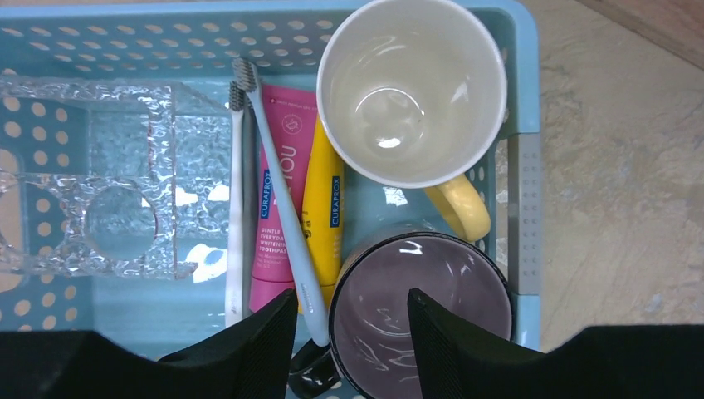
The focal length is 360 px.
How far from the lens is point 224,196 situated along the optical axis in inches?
10.05

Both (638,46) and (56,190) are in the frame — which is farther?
(638,46)

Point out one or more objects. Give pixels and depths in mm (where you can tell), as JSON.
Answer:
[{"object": "pale blue toothbrush", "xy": [277, 191], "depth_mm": 222}, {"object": "clear plastic holder", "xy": [108, 184]}, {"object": "yellow handle", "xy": [462, 209], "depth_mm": 166}, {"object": "white toothbrush", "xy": [236, 209], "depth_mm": 251}, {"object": "purple cup", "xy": [378, 303], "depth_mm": 185}]

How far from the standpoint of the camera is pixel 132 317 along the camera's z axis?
0.260 m

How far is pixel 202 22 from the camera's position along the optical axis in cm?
18.0

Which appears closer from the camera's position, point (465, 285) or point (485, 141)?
point (485, 141)

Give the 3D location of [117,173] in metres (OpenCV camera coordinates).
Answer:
(-0.172, -0.022, 0.255)

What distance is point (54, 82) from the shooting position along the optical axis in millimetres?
171

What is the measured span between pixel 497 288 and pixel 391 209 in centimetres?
10.0

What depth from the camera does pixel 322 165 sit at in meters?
0.218

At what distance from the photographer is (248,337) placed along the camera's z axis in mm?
87

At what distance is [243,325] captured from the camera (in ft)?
0.317

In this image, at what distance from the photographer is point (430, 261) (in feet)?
0.597

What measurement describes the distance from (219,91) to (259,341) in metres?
0.214

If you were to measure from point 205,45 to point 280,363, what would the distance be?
182 mm

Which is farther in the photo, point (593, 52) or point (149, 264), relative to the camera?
point (593, 52)

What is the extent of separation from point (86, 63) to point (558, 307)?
0.358 meters

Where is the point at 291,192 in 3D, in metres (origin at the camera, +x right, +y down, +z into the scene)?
(-0.042, -0.007, 0.230)
